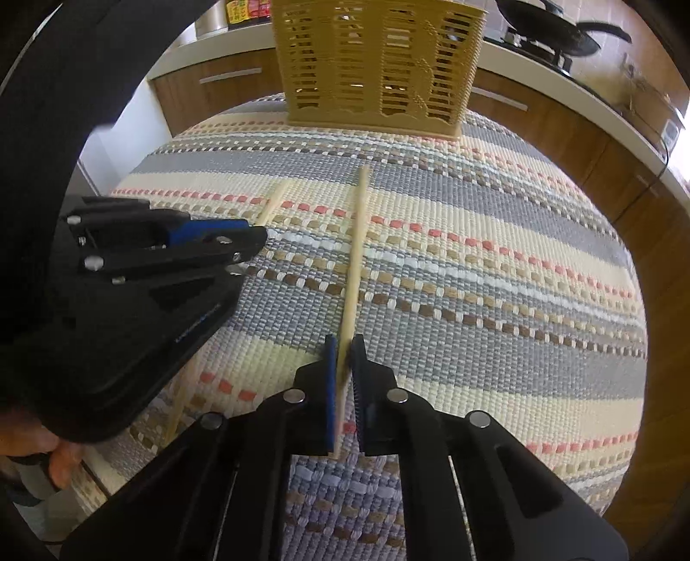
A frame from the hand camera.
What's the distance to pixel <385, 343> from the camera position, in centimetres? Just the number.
13.1

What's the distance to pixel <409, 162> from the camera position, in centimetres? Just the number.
20.2

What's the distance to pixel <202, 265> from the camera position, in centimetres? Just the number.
9.4

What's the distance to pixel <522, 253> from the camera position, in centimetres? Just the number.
15.6

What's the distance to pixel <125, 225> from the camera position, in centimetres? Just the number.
9.1

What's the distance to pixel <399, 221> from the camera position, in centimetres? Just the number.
17.0

